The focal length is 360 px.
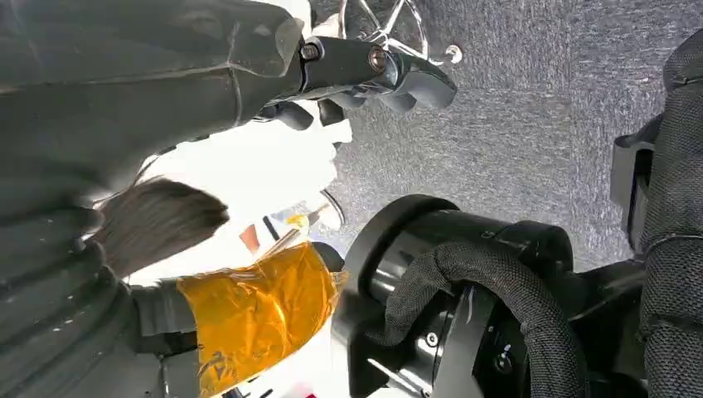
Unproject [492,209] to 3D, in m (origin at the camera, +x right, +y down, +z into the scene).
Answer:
(0.285, 0.008, 0.772)

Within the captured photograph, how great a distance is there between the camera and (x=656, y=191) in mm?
106

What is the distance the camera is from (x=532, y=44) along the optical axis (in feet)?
1.82

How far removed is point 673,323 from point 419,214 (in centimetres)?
10.4

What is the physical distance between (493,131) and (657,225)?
617mm

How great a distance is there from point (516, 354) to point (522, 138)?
595 millimetres

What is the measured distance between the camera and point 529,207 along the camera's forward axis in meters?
0.71

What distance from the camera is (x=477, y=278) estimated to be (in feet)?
0.40

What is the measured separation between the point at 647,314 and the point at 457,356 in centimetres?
5.8

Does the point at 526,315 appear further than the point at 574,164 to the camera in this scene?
No

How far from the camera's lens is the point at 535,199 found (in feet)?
2.27

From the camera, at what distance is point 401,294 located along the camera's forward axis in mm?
134

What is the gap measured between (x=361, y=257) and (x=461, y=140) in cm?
62.8

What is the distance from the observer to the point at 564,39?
52.4 centimetres

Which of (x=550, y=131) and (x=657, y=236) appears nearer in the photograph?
(x=657, y=236)

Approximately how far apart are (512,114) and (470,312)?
0.59 meters

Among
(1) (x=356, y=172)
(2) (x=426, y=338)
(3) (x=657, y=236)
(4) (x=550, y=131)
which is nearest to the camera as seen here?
(3) (x=657, y=236)

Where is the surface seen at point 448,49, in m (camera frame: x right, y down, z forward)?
(0.161, -0.286, 0.652)

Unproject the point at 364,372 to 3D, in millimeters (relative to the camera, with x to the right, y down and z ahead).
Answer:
(2, 67, 142)

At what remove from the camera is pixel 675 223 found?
0.10 m

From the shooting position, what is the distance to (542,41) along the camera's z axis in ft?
1.79

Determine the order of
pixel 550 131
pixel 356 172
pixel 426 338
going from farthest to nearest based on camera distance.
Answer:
pixel 356 172
pixel 550 131
pixel 426 338

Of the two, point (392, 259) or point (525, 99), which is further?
point (525, 99)
